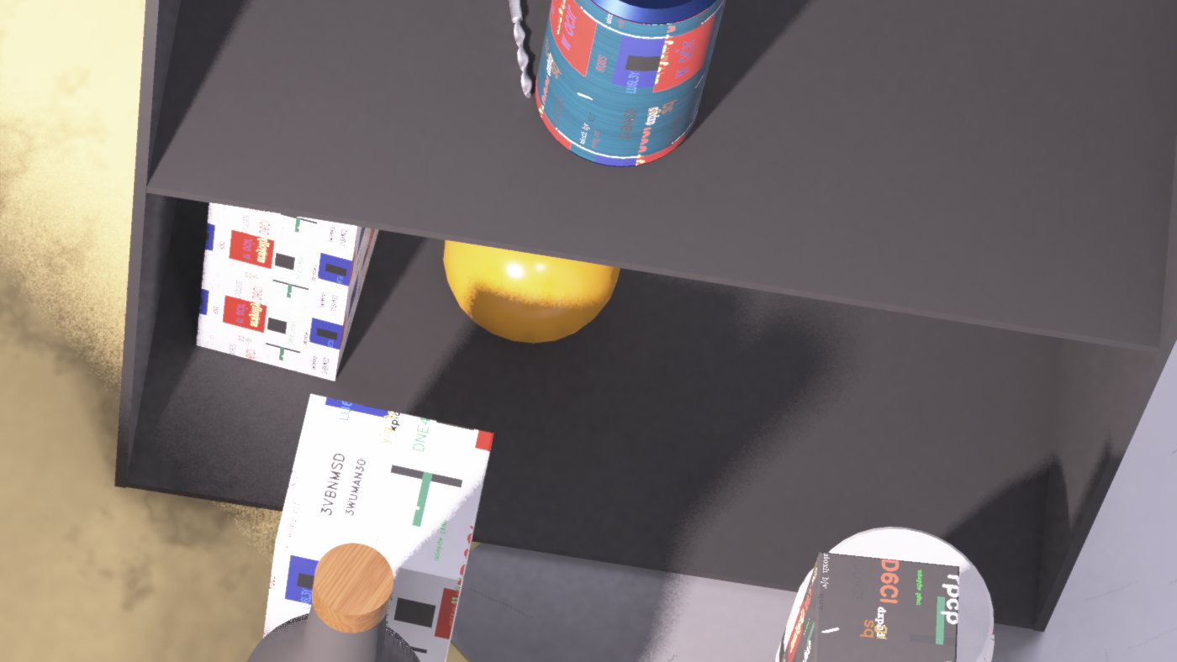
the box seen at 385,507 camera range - 2.1 m
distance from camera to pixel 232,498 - 2.3 m
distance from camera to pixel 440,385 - 2.4 m
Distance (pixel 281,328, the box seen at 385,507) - 0.2 m
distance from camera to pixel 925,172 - 2.1 m
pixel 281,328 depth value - 2.3 m
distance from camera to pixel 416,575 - 2.1 m
